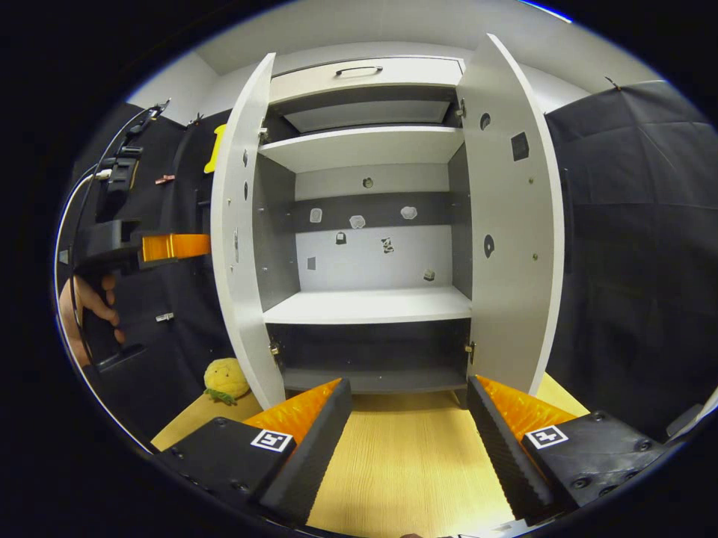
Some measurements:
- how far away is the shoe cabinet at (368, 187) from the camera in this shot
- 0.704 m
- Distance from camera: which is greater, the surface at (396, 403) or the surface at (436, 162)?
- the surface at (436, 162)
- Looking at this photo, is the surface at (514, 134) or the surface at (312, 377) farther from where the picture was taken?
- the surface at (312, 377)
